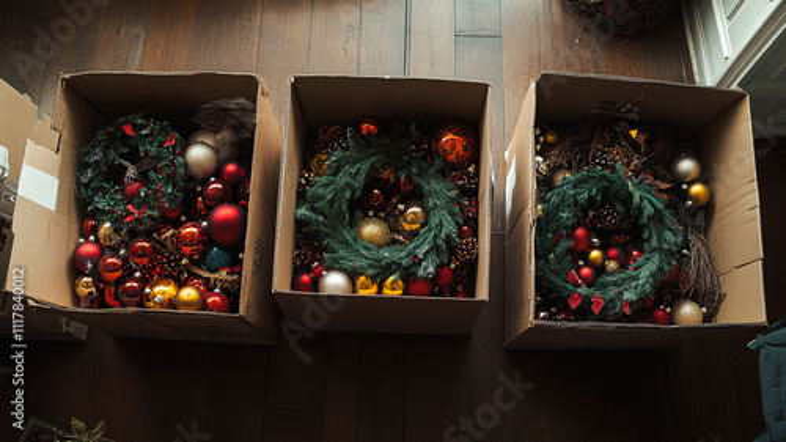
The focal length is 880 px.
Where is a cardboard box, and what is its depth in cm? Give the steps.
Location: (722, 209)
Edge pixels: (505, 332), (747, 103)
Size in pixels = √((747 - 505)² + (332 - 103)²) = 333 px
Physical size ≈ 63.4 cm
Depth = focal length · physical size / size in pixels = 880 · 63.4 / 333 = 167.5 cm
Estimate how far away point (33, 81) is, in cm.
206.2
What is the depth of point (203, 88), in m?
1.704
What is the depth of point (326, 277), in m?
1.656
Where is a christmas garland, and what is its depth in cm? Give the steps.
Location: (349, 187)
Edge pixels: (307, 189), (456, 235)
Size in pixels = √((456 - 307)² + (235 - 189)²) = 156 px
Physical size ≈ 29.8 cm
Depth = focal length · physical size / size in pixels = 880 · 29.8 / 156 = 168.1 cm
